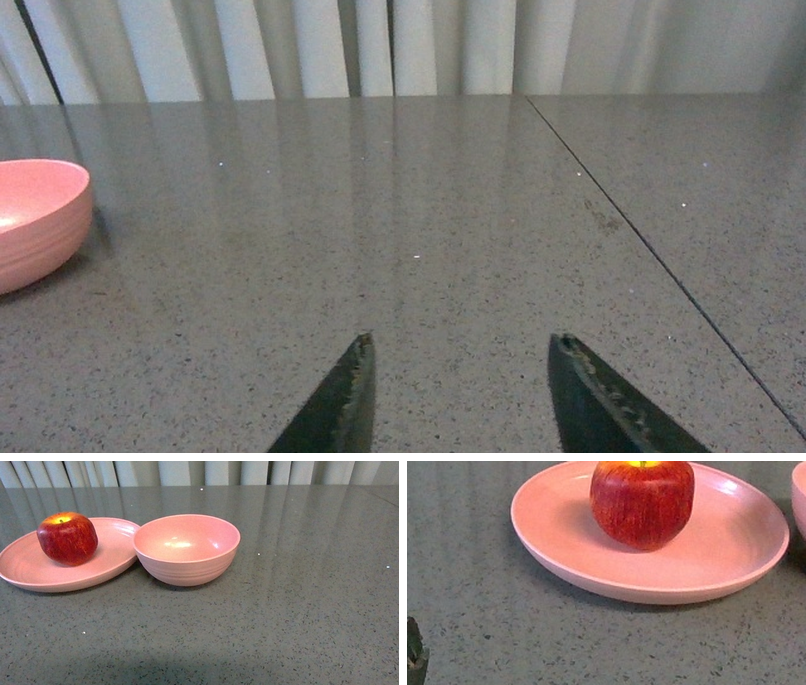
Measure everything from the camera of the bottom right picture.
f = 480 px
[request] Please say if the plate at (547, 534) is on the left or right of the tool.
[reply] Left!
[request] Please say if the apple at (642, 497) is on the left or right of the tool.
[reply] Right!
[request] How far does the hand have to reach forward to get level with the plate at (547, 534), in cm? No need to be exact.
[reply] The plate at (547, 534): 22 centimeters.
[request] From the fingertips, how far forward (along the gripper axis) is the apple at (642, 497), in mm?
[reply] Still 191 millimeters.
